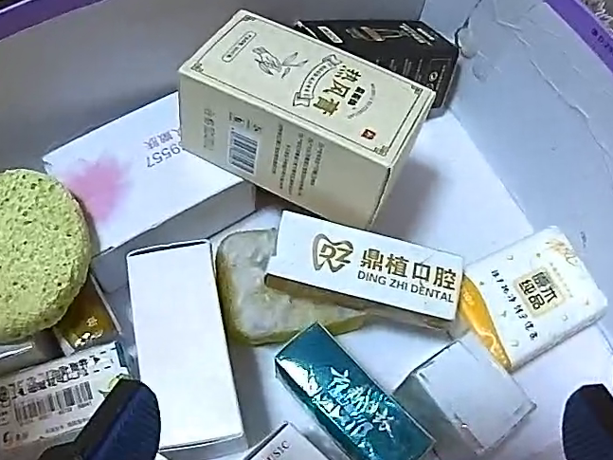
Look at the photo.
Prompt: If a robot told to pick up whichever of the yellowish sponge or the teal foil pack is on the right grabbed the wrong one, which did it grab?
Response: the yellowish sponge

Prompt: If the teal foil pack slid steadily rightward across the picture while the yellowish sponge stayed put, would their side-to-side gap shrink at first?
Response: no

